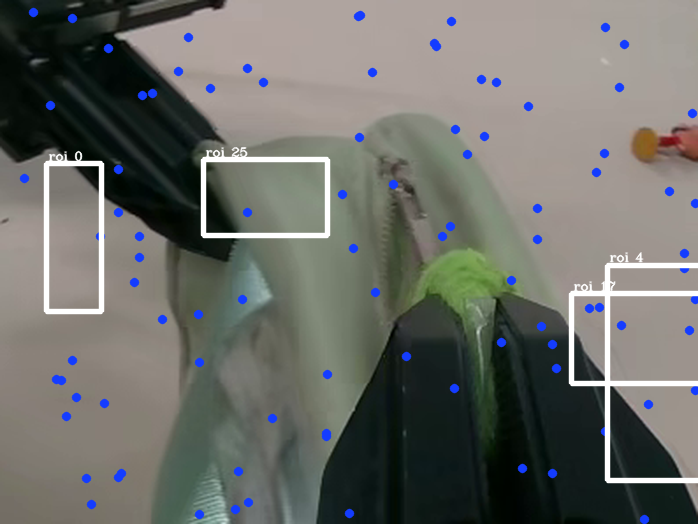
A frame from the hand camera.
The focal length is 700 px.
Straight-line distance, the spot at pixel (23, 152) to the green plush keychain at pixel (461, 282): 16.0 centimetres.
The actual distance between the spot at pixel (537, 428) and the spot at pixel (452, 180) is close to 8.2 centimetres.
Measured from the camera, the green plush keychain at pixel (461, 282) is 9.7 centimetres away.
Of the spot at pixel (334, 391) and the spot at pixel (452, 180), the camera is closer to the spot at pixel (334, 391).
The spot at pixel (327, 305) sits 12.3 centimetres from the camera.
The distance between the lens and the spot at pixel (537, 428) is 6.8 centimetres.
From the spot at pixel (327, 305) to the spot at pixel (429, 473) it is 6.2 centimetres.
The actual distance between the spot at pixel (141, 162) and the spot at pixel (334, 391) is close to 9.3 centimetres.
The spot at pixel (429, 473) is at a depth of 6.2 centimetres.
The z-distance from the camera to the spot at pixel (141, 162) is 17.9 centimetres.
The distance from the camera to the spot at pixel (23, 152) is 20.9 centimetres.
